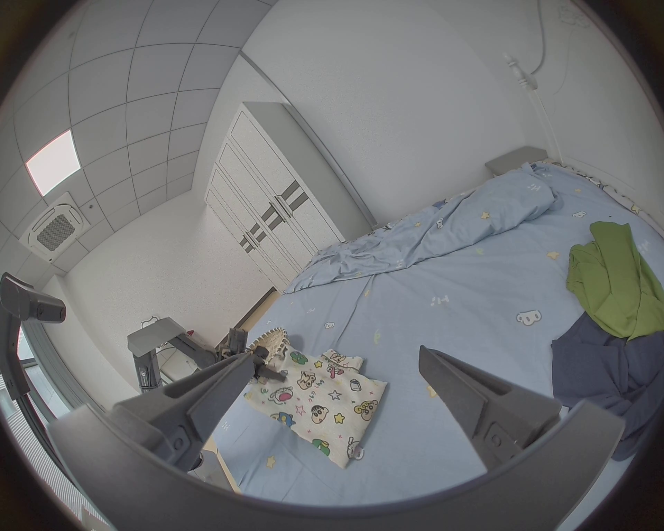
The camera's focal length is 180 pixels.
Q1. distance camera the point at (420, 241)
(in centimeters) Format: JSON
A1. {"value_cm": 67.5}

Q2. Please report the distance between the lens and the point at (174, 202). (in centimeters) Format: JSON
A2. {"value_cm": 285.6}

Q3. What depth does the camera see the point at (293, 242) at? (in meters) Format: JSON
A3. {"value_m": 1.818}

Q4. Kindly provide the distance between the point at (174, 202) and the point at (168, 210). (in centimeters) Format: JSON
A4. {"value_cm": 22.5}

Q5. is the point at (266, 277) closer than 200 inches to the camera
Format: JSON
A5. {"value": true}

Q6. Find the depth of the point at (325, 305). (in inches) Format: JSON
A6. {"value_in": 33.0}

